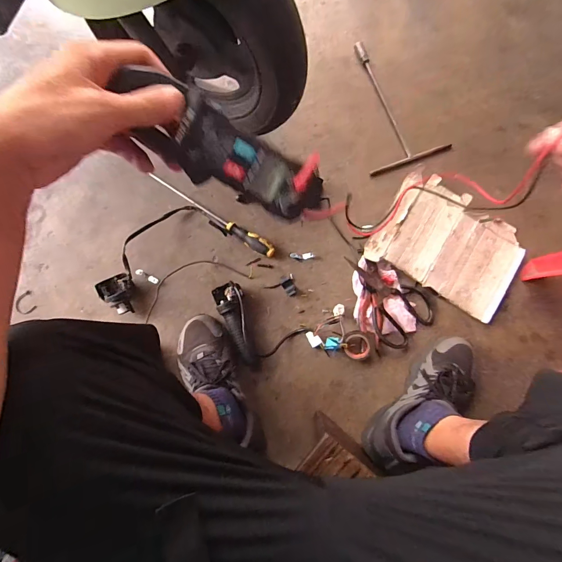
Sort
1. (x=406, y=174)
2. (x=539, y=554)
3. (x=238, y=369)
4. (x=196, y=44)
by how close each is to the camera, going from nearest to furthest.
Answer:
(x=539, y=554)
(x=196, y=44)
(x=238, y=369)
(x=406, y=174)

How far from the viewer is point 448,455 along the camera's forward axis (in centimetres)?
48.8

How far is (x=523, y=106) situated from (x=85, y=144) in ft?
3.087

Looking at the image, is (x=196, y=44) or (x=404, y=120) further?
(x=404, y=120)

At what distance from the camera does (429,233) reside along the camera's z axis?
0.731 m

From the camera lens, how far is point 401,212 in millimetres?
720

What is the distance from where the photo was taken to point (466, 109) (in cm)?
81.3

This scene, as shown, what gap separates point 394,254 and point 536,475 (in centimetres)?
46.3

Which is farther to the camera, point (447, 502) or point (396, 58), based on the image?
point (396, 58)

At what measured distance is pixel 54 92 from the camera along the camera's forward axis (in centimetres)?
20.6

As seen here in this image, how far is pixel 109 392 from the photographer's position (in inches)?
11.45

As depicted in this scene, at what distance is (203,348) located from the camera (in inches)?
25.08

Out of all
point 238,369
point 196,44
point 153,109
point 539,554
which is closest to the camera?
point 153,109

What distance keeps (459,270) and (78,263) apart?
81.5cm

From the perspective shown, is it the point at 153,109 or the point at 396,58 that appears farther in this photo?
the point at 396,58

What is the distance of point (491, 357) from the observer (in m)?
0.714

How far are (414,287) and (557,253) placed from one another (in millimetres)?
319

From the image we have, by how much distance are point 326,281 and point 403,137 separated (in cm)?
37.7

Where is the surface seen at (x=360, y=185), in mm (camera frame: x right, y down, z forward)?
(178, -215, 767)

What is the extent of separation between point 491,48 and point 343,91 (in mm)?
371

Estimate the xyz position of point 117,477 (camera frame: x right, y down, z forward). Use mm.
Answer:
(-133, 161, 279)

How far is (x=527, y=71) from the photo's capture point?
0.889 metres

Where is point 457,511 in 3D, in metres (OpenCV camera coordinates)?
(0.162, 0.211, 0.313)
